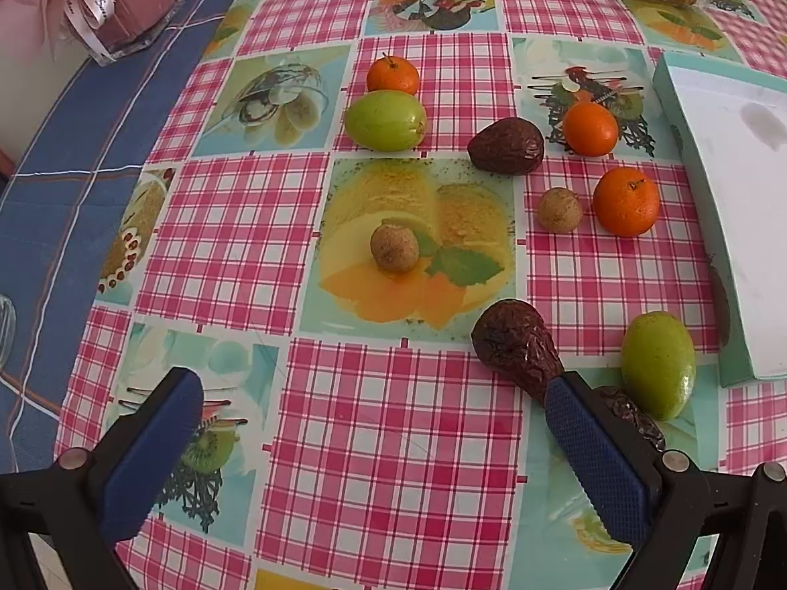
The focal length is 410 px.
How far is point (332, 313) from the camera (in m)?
0.219
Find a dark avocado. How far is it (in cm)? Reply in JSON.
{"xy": [518, 348], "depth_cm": 16.4}
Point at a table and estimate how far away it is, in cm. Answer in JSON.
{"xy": [384, 449], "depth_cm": 18.2}
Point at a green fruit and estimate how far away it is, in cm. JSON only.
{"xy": [659, 365], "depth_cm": 14.4}
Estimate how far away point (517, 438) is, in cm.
17.1
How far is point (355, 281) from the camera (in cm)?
22.4
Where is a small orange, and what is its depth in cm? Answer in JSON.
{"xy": [392, 75], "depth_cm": 25.5}
